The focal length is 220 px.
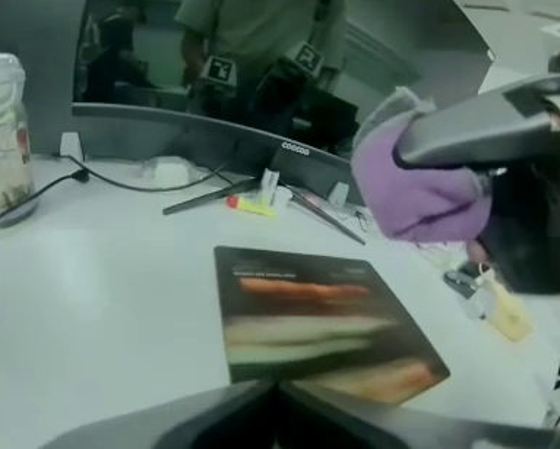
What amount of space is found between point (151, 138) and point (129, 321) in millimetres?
338

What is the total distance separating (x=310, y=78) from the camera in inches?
11.17

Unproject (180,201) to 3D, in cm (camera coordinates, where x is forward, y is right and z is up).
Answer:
(30.9, -14.4, 3.8)

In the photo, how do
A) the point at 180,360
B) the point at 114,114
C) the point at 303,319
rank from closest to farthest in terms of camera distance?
the point at 180,360
the point at 303,319
the point at 114,114

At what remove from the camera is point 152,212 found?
263mm

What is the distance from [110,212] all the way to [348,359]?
0.310 meters

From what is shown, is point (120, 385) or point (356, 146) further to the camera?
point (356, 146)

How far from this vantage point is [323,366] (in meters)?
0.148

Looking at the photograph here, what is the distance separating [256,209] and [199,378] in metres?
0.264

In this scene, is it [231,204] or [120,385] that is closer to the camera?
[120,385]

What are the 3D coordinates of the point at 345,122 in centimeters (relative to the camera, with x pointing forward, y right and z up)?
(33.1, 10.0, 15.9)

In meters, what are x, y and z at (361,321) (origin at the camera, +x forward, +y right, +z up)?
(0.209, 0.088, -0.098)

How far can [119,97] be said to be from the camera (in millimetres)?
229

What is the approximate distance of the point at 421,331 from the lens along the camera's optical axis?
0.226 m

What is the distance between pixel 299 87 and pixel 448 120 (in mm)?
243

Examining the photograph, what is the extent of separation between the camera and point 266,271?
0.757 feet

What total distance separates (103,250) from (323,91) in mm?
334

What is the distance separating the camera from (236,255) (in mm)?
238

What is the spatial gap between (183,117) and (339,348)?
31.8 centimetres

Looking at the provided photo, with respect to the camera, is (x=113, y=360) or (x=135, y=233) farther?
(x=135, y=233)

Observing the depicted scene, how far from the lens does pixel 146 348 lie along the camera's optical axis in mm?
118

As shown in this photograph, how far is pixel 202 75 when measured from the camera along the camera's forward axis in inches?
9.78

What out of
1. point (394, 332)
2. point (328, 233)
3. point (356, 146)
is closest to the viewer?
point (356, 146)
